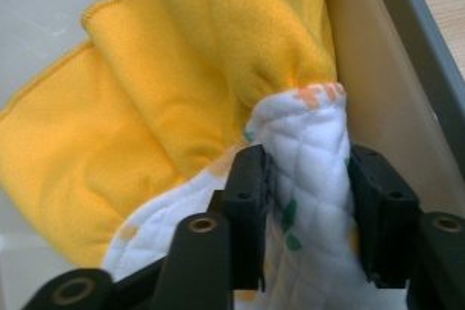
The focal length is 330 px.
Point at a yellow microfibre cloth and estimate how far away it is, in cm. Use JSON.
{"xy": [210, 40], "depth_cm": 9.7}
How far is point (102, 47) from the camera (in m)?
0.125
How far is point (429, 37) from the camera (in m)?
0.093
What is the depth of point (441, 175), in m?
0.101
